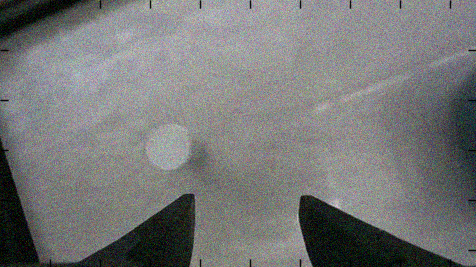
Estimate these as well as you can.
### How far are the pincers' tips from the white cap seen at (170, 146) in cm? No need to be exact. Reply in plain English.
It's 7 centimeters.

